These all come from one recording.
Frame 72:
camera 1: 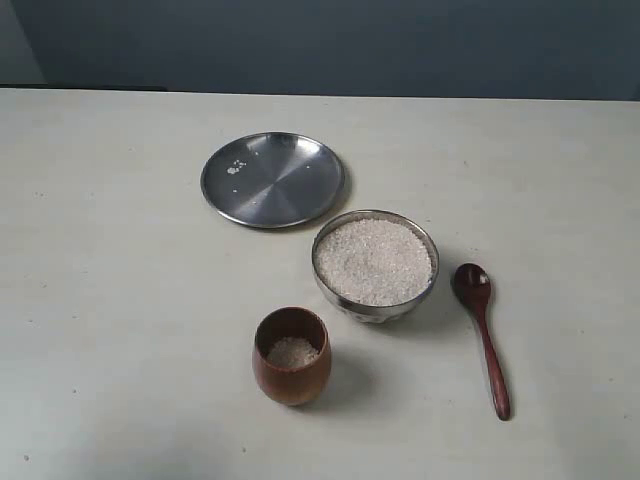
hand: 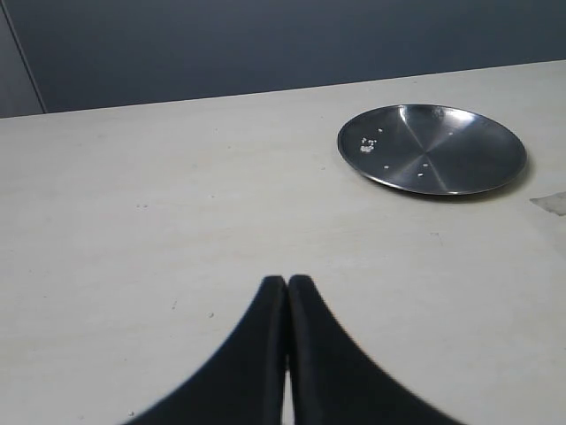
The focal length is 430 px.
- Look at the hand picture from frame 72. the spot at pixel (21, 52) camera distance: 29.8 inches
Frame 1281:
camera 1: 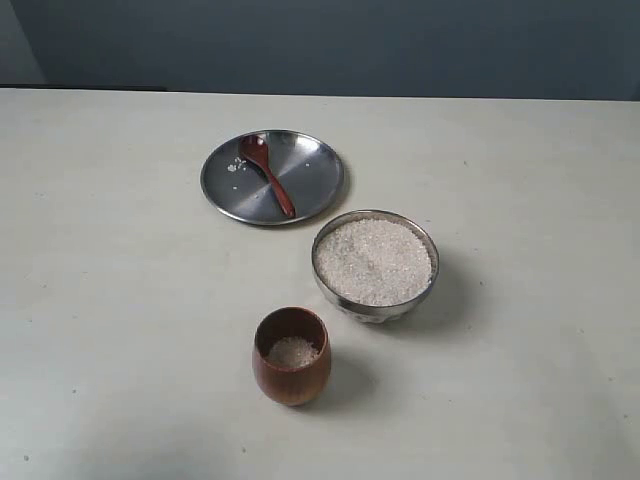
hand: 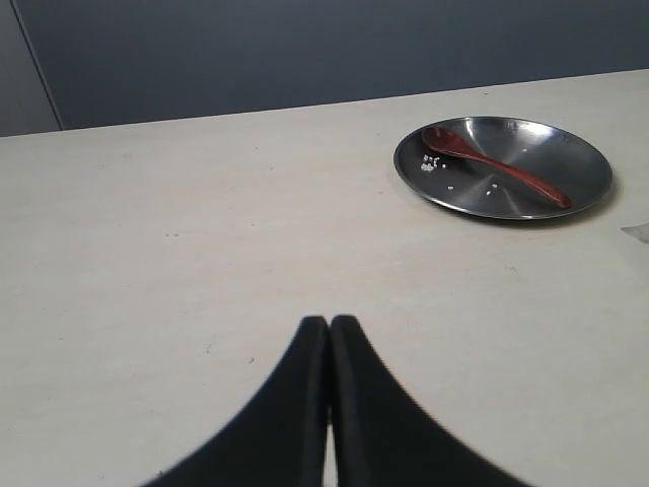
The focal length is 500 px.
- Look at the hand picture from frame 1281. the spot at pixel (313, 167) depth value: 20.6 inches
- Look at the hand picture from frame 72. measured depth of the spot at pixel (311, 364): 2.9 inches
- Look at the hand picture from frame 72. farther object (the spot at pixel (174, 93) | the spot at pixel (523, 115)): The spot at pixel (174, 93)
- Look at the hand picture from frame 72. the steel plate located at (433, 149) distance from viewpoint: 19.6 inches
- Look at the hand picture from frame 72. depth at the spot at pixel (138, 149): 21.0 inches
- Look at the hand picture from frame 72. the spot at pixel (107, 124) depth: 23.2 inches
